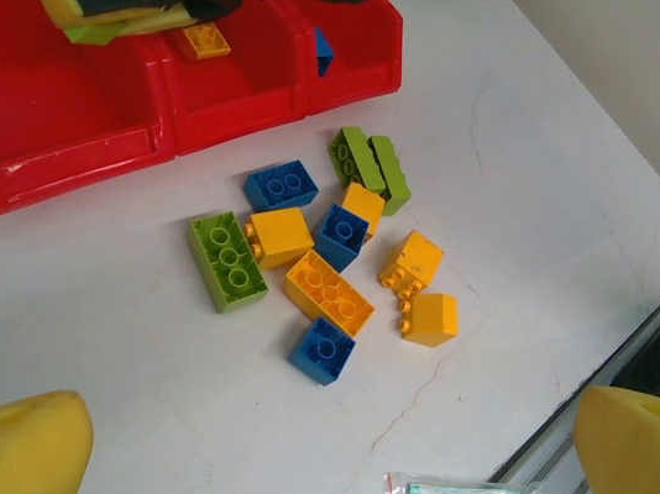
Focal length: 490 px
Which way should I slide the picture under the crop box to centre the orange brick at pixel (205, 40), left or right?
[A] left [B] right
[B]
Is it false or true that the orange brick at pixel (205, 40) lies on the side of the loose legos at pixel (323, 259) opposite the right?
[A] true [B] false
[A]
